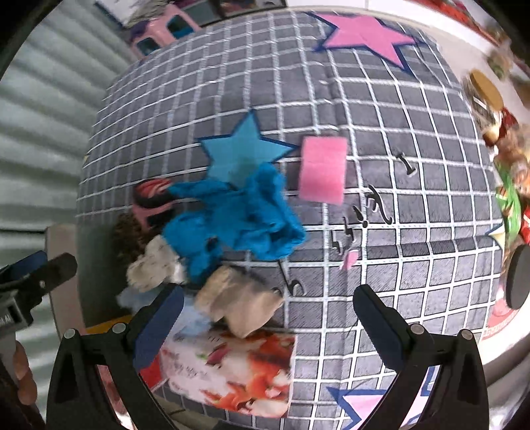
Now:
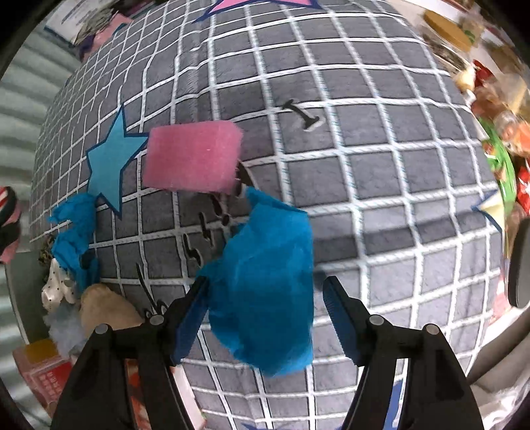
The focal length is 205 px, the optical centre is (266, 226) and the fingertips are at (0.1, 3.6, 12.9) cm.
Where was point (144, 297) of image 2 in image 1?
[277, 277]
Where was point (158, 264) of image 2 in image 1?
[301, 250]
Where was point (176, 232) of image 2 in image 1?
[324, 228]
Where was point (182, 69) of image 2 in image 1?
[317, 98]
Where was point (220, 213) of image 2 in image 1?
[361, 219]
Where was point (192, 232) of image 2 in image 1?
[338, 229]
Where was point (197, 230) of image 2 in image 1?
[341, 228]
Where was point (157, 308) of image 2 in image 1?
[290, 286]
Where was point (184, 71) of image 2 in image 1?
[321, 102]
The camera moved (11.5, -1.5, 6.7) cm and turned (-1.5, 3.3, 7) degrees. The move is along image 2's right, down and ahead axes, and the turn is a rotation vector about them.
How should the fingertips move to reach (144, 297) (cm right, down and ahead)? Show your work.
Match in image 1: (277, 277)
Lens distortion: too large to triangulate
Depth ≈ 15.2 cm
Right of the camera ≈ -11.0 cm
Down from the camera ≈ 6.4 cm
From the fingertips = (right, down, depth) − fingertips = (-11.0, 6.4, 15.2) − (0.1, 3.6, 12.9) = (-11.1, 2.8, 2.3) cm
Between the fingers? no
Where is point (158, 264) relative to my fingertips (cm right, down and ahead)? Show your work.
Match in image 1: (301, 250)
Lens distortion: too large to triangulate
Depth ≈ 14.9 cm
Right of the camera ≈ -8.9 cm
Down from the camera ≈ 3.1 cm
From the fingertips = (right, down, depth) − fingertips = (-8.9, 3.1, 14.9) − (0.1, 3.6, 12.9) = (-9.0, -0.5, 2.0) cm
Between the fingers? no
